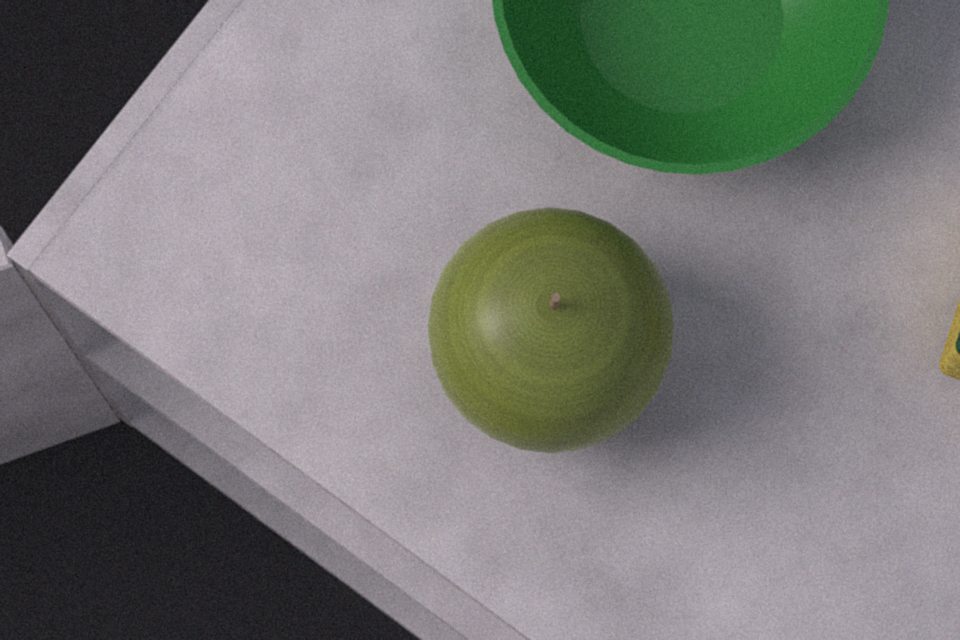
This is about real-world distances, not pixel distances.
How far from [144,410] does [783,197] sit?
1.123ft

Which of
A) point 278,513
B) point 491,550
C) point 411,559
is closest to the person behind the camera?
point 491,550

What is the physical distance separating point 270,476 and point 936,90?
26.5cm

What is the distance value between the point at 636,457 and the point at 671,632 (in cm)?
5.2

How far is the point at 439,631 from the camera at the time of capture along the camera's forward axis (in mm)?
1076

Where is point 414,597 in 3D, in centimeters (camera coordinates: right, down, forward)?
(-2.2, 9.4, 94.8)

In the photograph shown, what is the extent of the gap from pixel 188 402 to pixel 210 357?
0.435ft

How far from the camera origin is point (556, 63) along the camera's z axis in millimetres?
837

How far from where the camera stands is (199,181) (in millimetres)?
843

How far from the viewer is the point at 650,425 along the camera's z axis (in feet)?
2.72

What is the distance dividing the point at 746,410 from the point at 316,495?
0.613ft

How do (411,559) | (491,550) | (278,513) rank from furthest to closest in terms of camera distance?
(278,513)
(411,559)
(491,550)

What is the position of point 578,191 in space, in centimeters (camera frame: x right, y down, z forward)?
(3.0, -3.9, 84.3)

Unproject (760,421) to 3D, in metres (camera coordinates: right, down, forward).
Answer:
(0.083, 0.030, 0.829)

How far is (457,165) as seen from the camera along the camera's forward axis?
2.771ft

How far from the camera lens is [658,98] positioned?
84.5cm

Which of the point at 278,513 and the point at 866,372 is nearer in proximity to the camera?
the point at 866,372

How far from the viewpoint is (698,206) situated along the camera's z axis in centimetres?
84.2

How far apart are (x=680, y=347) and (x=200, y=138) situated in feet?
0.52

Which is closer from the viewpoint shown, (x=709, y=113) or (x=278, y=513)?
(x=709, y=113)

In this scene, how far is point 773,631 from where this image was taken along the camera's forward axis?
2.676 ft

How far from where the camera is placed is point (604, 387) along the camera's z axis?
0.77 m
